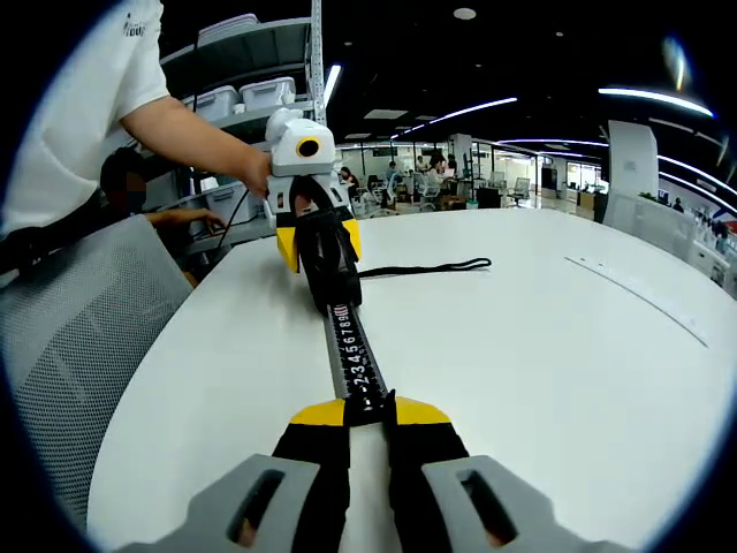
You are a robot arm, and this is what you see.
The blade at (354, 350) appears at a camera distance of 15.1 centimetres.
The range from the camera to the case at (326, 255) is 20.2 centimetres.
In this image, the depth of the surface at (507, 174) is roughly 503.5 centimetres.
The scene depth at the surface at (194, 157) is 24.9 centimetres.
Seen from the camera, the surface at (507, 417) lies at a depth of 10.6 centimetres.
The estimated distance from the surface at (372, 278) to the blade at (354, 350) is 14.8 centimetres.
The scene depth at the surface at (478, 320) is 19.3 centimetres.
